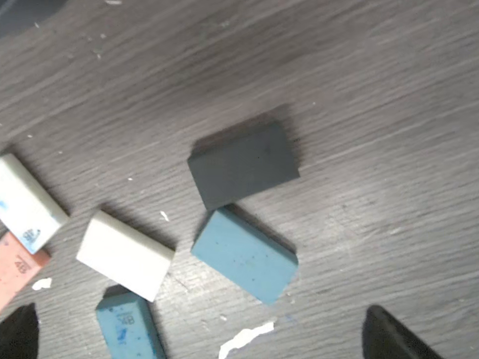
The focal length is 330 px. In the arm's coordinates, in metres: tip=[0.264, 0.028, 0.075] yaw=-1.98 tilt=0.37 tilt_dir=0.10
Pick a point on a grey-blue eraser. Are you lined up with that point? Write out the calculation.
Grey-blue eraser: at (230, 247)
Spot straight below the gripper: (232, 229)
Gap right in the image ≈ -0.001 m
Gap up in the image ≈ -0.008 m
Image right, in the arm's axes = (cos(yaw), sin(yaw)) = (cos(-1.98), sin(-1.98)) = (-0.398, -0.917)
Image up, in the arm's axes = (-sin(yaw), cos(yaw)) = (0.917, -0.398)
Move = gap right × image right + gap up × image up = -0.001 × (-0.398, -0.917) + (-0.008) × (0.917, -0.398) = (-0.007, 0.004) m
Goal = tip + move = (0.264, 0.028) + (-0.007, 0.004) = (0.257, 0.032) m
Length of the move = √((-0.007)² + 0.004²) = 0.008 m
Lined up (within 0.02 m)? 0.008 < 0.02, so yes
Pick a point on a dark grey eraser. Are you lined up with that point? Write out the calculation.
Dark grey eraser: at (243, 167)
Spot straight below the gripper: (232, 229)
Gap right in the image ≈ 0.005 m
Gap up in the image ≈ 0.027 m
Image right, in the arm's axes = (cos(yaw), sin(yaw)) = (cos(-1.98), sin(-1.98)) = (-0.398, -0.917)
Image up, in the arm's axes = (-sin(yaw), cos(yaw)) = (0.917, -0.398)
Move = gap right × image right + gap up × image up = 0.005 × (-0.398, -0.917) + 0.027 × (0.917, -0.398) = (0.023, -0.015) m
Goal = tip + move = (0.264, 0.028) + (0.023, -0.015) = (0.287, 0.013) m
Length of the move = √(0.023² + (-0.015)²) = 0.027 m
Lined up (within 0.02 m)? 0.027 ≥ 0.02, so no
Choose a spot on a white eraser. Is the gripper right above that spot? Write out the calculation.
White eraser: at (121, 254)
Spot straight below the gripper: (232, 229)
Gap right in the image ≈ -0.054 m
Gap up in the image ≈ -0.016 m
Image right, in the arm's axes = (cos(yaw), sin(yaw)) = (cos(-1.98), sin(-1.98)) = (-0.398, -0.917)
Image up, in the arm's axes = (-sin(yaw), cos(yaw)) = (0.917, -0.398)
Move = gap right × image right + gap up × image up = -0.054 × (-0.398, -0.917) + (-0.016) × (0.917, -0.398) = (0.007, 0.056) m
Goal = tip + move = (0.264, 0.028) + (0.007, 0.056) = (0.271, 0.084) m
Length of the move = √(0.007² + 0.056²) = 0.056 m
Lined up (within 0.02 m)? 0.056 ≥ 0.02, so no
